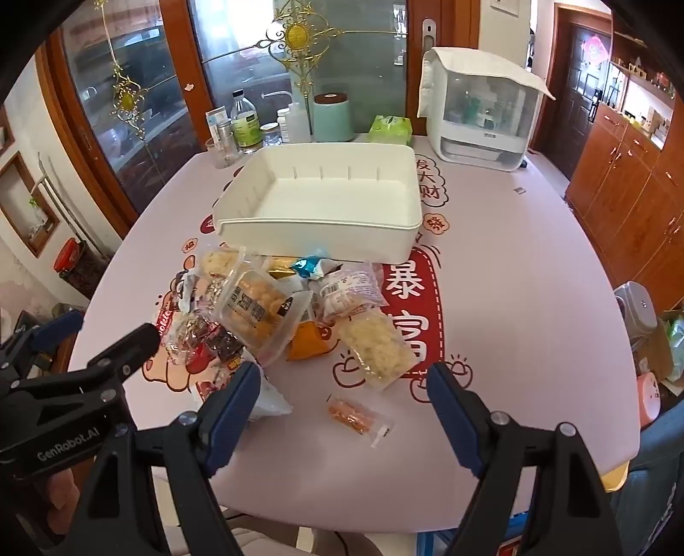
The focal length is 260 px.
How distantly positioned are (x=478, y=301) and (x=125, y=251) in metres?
0.754

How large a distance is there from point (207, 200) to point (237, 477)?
56.6 centimetres

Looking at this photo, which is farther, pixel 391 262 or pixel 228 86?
pixel 228 86

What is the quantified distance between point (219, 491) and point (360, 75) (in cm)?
93.4

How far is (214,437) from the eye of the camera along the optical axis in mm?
66

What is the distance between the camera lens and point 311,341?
1.018ft

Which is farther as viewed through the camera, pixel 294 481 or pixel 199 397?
pixel 199 397

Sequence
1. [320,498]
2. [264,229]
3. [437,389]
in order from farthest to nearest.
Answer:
[264,229], [320,498], [437,389]

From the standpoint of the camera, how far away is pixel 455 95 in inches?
16.19

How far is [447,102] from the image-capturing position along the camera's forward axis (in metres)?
0.428

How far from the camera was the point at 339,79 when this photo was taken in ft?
1.826

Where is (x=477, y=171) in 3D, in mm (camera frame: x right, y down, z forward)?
(334, -304, 534)

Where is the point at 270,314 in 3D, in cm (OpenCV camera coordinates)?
(-8.3, 2.2, 28.9)

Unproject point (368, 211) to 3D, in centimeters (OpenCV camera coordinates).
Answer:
(4.6, -15.1, 45.7)

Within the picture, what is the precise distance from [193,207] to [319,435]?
1.832ft

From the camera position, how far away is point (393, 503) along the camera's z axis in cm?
21.4

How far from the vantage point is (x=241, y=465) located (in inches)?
9.62

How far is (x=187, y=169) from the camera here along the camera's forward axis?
661mm

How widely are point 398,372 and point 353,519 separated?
180mm

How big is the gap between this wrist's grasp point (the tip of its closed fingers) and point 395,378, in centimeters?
16.3

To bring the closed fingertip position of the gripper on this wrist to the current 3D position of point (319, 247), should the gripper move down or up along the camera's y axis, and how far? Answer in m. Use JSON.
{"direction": "up", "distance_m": 0.104}

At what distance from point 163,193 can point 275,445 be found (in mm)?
739

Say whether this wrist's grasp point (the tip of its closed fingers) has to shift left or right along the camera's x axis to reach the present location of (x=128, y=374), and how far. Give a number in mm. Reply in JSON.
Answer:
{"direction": "left", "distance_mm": 103}

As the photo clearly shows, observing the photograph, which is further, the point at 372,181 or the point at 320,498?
the point at 372,181

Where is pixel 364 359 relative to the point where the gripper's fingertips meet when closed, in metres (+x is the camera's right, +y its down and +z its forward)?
(0.023, 0.038, 0.163)

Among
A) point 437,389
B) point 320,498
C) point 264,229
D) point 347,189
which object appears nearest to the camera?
point 437,389

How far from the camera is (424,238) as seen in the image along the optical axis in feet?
1.361
